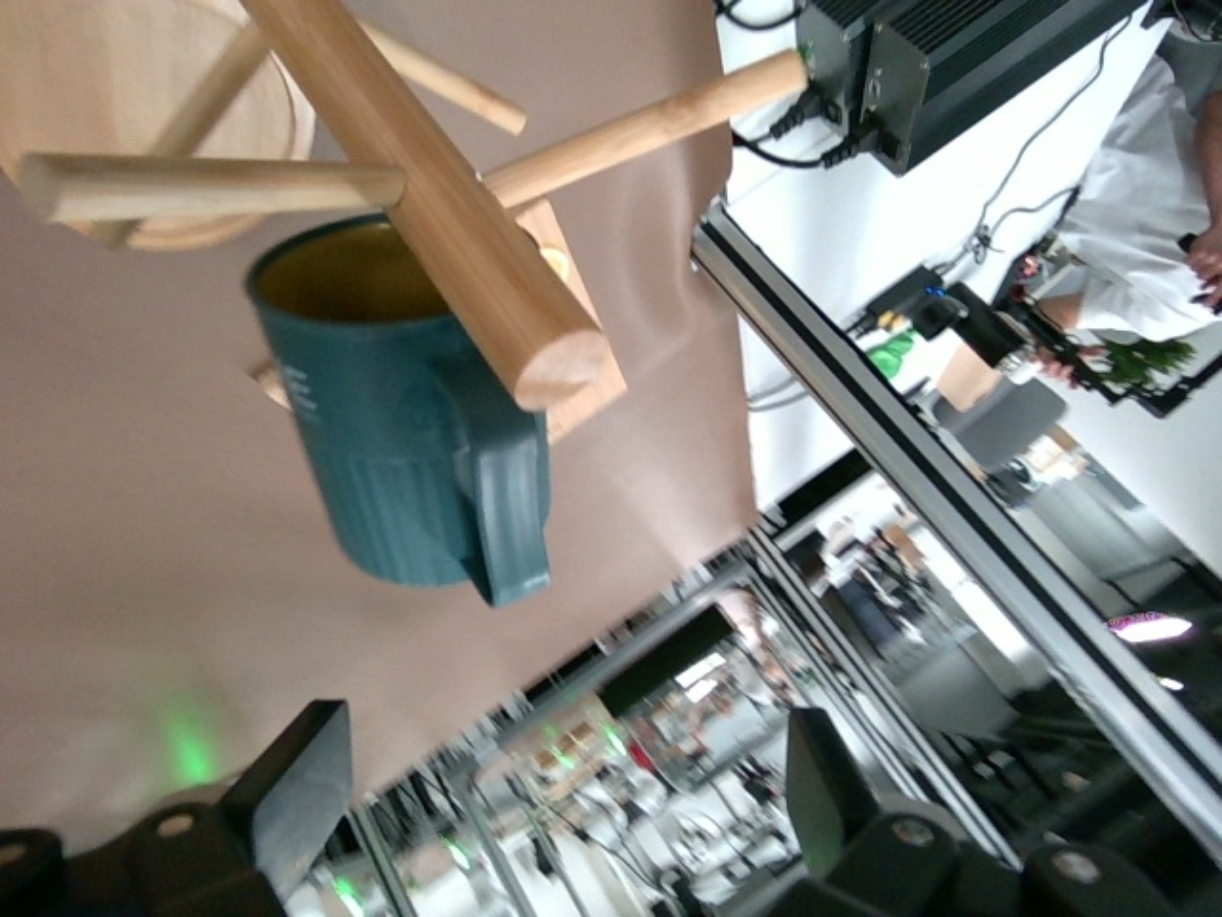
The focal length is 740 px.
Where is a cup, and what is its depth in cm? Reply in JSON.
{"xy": [392, 440], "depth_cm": 18.3}
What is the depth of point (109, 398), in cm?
45.5
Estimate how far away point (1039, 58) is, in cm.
55.6
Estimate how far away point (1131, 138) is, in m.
1.21
